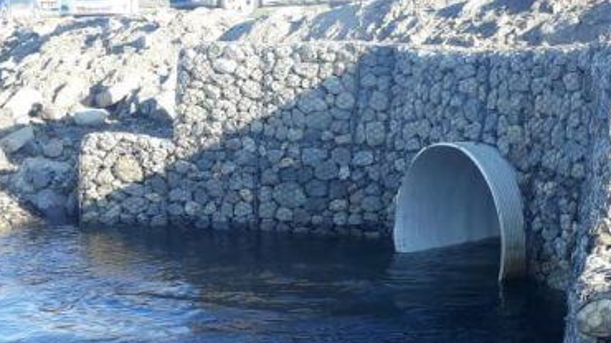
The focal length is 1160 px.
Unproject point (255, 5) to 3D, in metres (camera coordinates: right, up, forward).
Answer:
(-1.02, 3.41, 24.37)

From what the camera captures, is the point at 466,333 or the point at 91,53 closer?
the point at 466,333

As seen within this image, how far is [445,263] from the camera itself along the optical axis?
14364 mm

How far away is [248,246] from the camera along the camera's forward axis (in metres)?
16.1

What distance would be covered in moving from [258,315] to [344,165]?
4.23m

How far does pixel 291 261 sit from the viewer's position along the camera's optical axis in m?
15.1

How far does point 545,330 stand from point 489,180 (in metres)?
1.76

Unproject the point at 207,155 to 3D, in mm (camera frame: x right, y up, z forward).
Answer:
(-1424, 224, 17171)

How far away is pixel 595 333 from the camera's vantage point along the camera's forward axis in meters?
8.03

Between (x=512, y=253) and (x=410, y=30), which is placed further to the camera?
(x=410, y=30)

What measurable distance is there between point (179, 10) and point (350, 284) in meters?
12.8

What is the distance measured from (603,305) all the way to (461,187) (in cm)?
741

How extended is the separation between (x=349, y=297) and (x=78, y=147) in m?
7.46

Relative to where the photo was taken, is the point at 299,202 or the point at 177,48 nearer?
the point at 299,202

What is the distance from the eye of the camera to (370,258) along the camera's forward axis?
1501cm

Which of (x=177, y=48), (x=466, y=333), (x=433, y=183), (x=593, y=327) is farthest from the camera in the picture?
(x=177, y=48)

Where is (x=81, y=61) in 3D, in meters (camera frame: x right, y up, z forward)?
(-4.22, 2.07, 22.64)

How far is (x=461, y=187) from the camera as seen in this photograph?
15431 millimetres

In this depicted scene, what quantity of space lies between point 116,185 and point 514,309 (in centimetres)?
745

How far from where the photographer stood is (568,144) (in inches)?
485

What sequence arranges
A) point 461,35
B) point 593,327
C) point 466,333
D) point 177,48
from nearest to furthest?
point 593,327 < point 466,333 < point 461,35 < point 177,48

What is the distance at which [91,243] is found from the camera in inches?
645

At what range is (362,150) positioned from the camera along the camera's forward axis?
16156 millimetres
